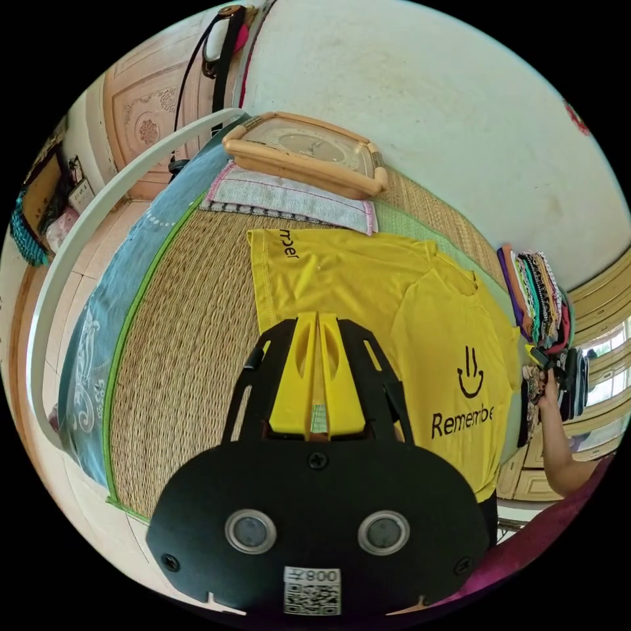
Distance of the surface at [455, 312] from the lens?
44.2 centimeters
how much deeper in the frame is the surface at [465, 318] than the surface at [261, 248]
15.5 centimeters
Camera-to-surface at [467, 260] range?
57.4 centimeters
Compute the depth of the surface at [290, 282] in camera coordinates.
30.9 centimeters
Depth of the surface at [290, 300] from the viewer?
29.8 centimeters
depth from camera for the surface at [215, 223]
29.9 centimeters
